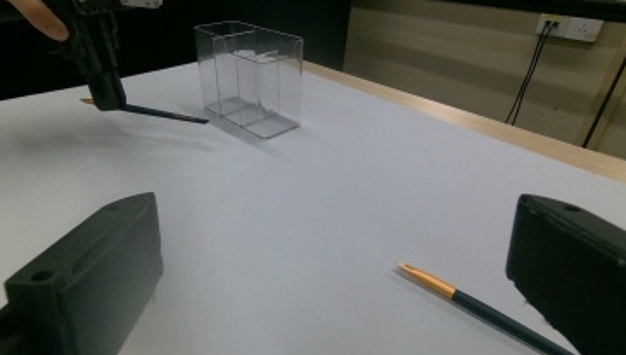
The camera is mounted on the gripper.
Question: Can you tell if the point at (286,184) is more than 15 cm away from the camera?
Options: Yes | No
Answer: Yes

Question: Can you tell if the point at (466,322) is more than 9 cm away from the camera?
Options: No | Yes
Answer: Yes

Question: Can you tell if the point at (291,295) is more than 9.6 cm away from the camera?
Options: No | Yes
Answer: Yes

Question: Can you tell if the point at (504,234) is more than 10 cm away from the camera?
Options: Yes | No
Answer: Yes

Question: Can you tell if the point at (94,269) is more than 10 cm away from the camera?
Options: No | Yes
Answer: No

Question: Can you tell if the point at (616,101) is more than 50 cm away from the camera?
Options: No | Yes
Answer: Yes

